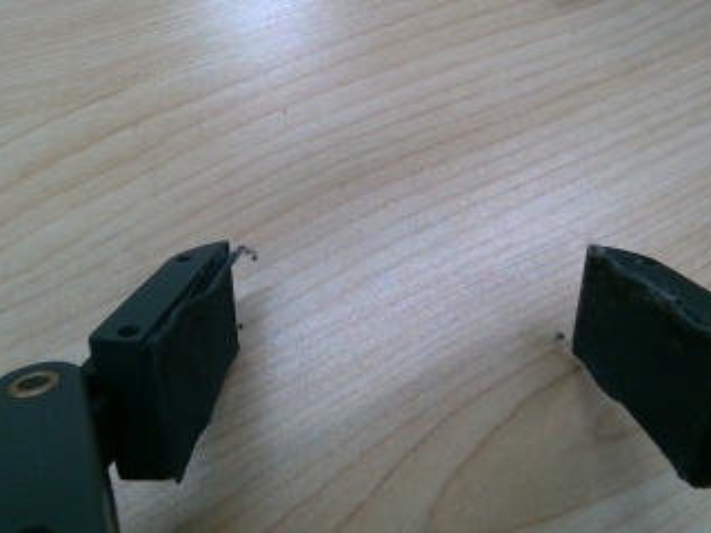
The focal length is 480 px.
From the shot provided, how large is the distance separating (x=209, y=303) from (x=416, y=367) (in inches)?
1.89

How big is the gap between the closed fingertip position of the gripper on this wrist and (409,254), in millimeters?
11

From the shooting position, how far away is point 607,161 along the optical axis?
5.10 inches

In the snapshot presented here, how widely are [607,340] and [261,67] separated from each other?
0.12 metres

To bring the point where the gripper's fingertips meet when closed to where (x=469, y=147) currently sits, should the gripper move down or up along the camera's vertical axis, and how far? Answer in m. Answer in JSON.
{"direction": "up", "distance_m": 0.040}

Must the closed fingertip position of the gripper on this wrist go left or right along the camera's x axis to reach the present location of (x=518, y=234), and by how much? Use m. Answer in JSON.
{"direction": "right", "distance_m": 0.030}

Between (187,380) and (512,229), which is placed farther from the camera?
(512,229)

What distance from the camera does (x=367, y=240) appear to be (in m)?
0.12

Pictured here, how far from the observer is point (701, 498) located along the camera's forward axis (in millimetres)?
94

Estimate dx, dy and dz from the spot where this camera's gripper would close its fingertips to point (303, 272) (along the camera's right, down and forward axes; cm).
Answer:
(-2.2, -0.6, 0.0)

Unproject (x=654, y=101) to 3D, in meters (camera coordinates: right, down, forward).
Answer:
(0.087, -0.048, 0.139)

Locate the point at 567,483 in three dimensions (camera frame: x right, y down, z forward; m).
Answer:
(0.042, 0.043, 0.095)

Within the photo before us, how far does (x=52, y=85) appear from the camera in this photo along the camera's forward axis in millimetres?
137

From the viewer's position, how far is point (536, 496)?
9.4cm

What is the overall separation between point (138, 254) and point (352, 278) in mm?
51

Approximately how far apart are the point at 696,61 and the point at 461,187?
3.61 inches

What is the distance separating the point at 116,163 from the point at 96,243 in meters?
0.02

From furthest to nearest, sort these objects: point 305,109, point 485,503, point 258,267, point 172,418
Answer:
point 305,109, point 258,267, point 485,503, point 172,418

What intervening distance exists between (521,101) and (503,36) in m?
0.03

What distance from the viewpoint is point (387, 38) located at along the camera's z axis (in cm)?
14.8

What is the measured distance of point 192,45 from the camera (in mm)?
145

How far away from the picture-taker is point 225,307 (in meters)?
0.09

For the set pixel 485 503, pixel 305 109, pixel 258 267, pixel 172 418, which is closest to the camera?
pixel 172 418

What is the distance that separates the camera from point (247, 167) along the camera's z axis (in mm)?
126

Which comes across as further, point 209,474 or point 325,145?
point 325,145

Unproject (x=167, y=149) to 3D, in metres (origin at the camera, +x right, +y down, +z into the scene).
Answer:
(-0.050, -0.031, 0.128)

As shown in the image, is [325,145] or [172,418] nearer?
[172,418]
